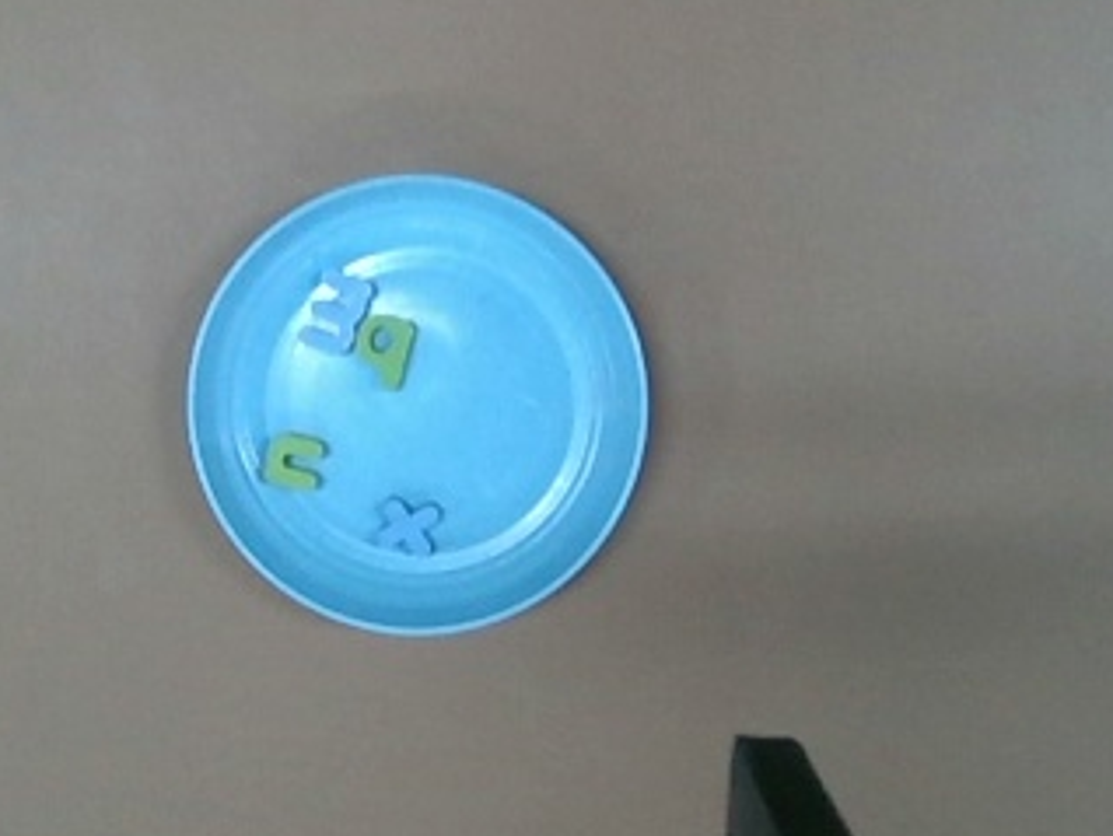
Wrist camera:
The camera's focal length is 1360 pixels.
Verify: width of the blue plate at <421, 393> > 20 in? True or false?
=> false
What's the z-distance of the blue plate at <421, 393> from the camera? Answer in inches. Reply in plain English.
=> Relative to the camera, the blue plate at <421, 393> sits at a depth of 24.0 in.
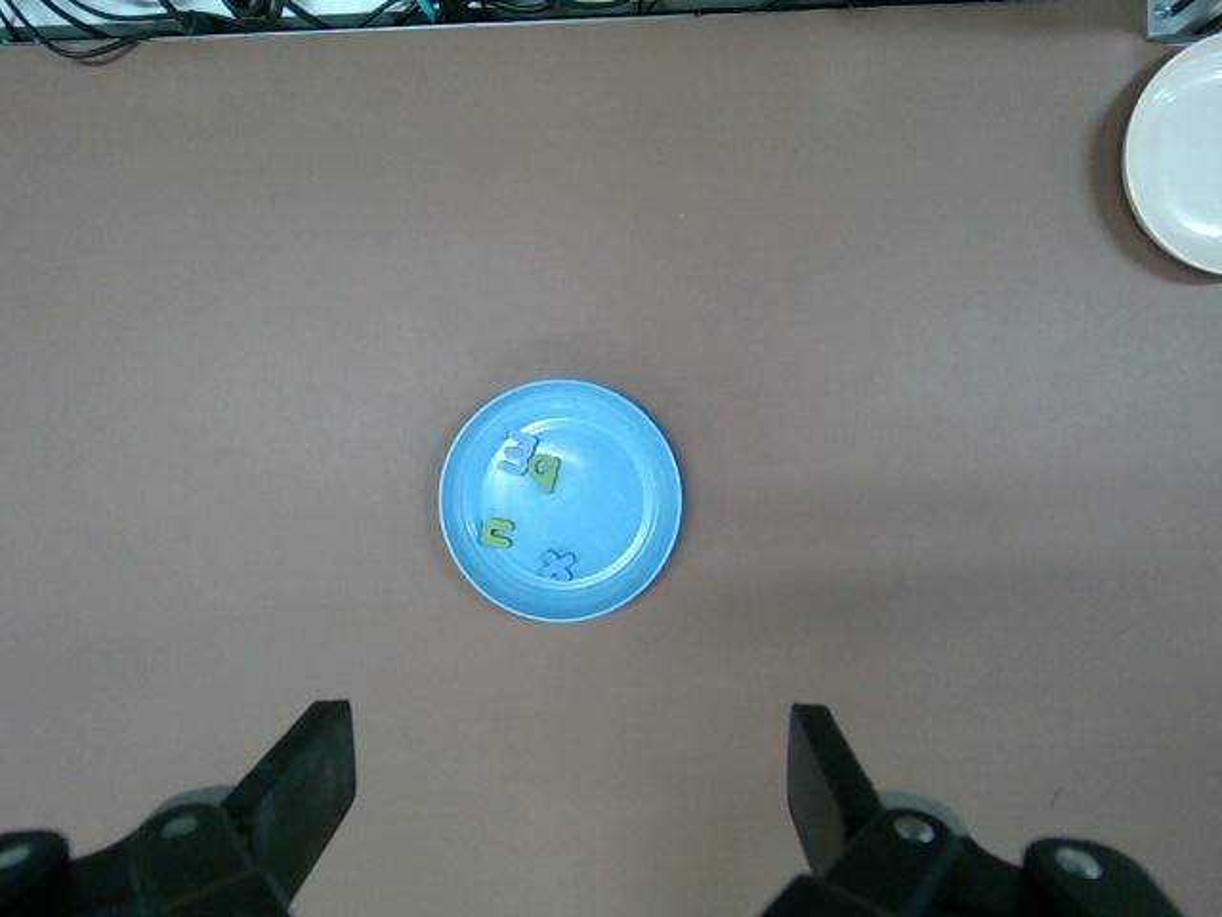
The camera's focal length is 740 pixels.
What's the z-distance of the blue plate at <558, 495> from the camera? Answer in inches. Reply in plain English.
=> Relative to the camera, the blue plate at <558, 495> sits at a depth of 24.7 in.
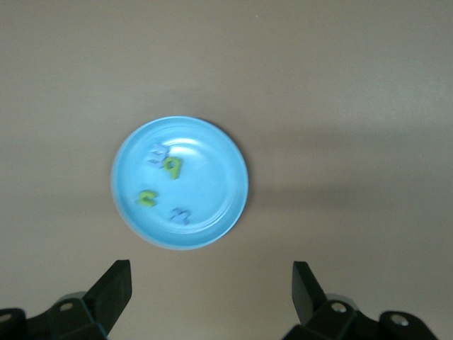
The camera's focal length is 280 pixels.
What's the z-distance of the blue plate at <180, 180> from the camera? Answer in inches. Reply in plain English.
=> Relative to the camera, the blue plate at <180, 180> sits at a depth of 16.7 in.
